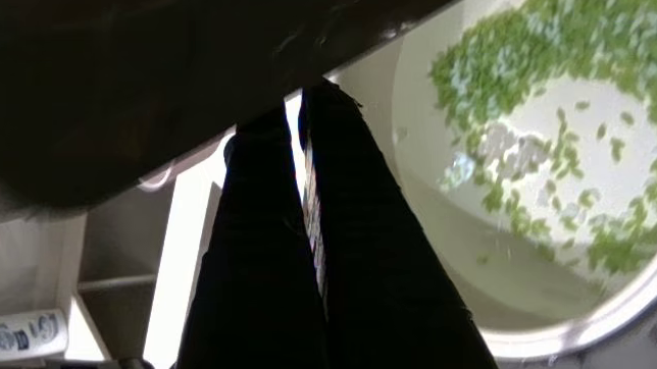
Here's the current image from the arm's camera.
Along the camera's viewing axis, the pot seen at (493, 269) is 0.412 m out.
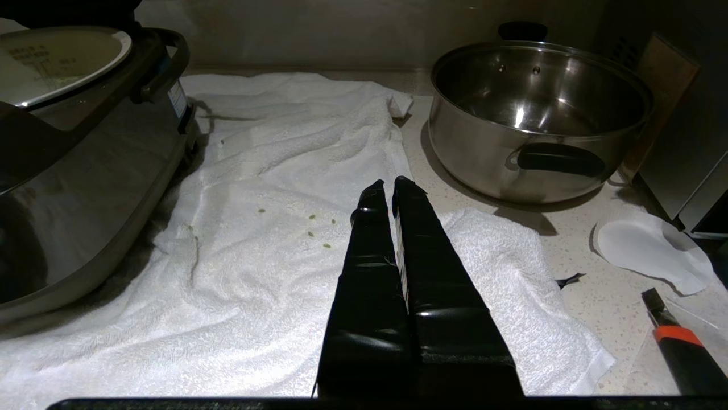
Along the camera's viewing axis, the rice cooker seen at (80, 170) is 0.301 m out.
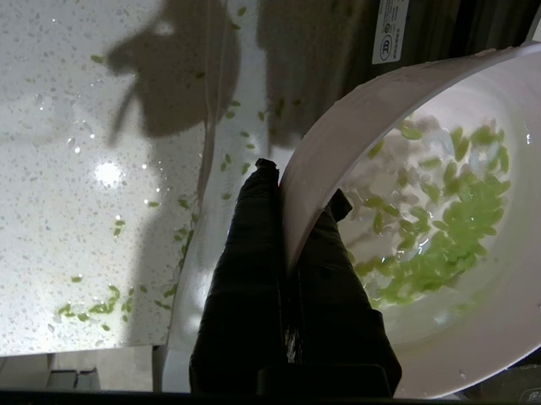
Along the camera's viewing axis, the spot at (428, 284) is 0.167 m out.
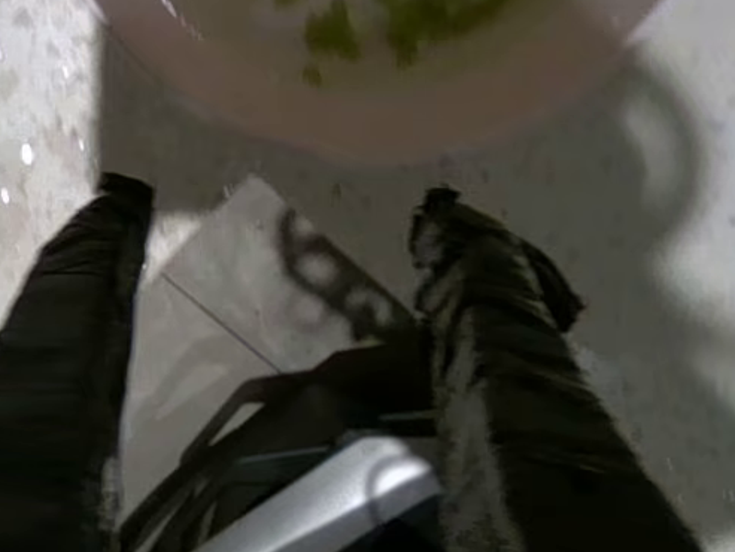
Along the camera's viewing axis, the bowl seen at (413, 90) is 0.241 m out.
